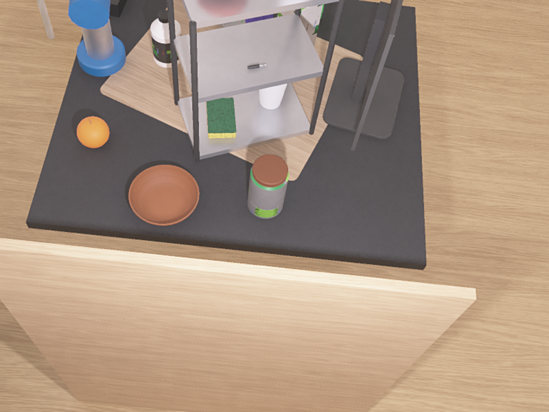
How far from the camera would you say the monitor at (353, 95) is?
Maybe 1.56 m.
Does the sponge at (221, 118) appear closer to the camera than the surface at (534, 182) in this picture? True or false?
True
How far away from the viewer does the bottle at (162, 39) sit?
Estimated at 1.51 m.
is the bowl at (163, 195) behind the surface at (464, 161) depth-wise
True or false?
False
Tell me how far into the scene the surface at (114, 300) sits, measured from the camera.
The camera is 1.24 m from the surface at (114, 300).
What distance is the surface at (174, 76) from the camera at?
Roughly 1.45 m from the viewpoint.
